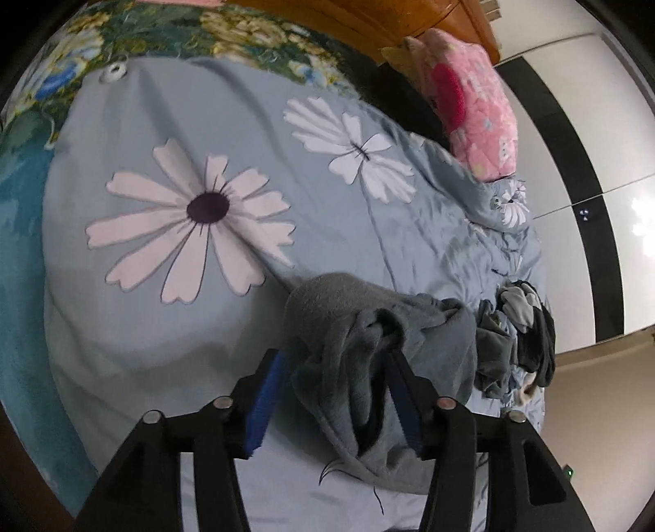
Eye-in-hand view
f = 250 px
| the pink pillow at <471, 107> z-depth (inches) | 14 |
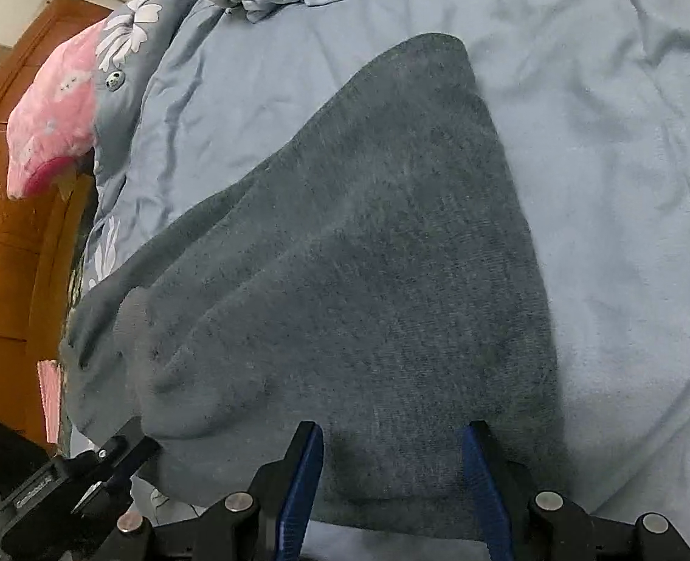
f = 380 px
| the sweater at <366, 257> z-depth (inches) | 5 |
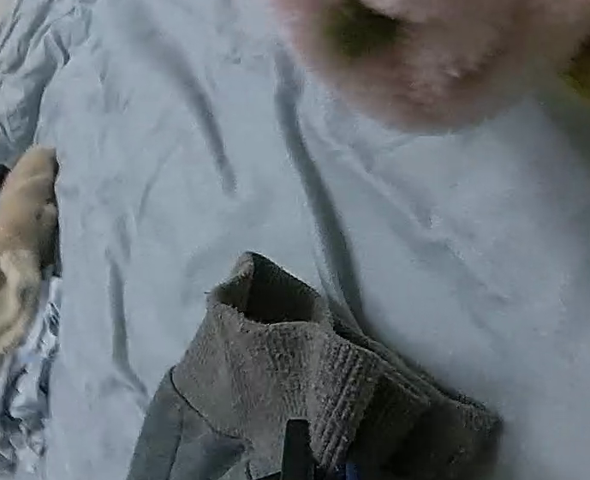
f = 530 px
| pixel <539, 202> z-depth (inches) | 5 |
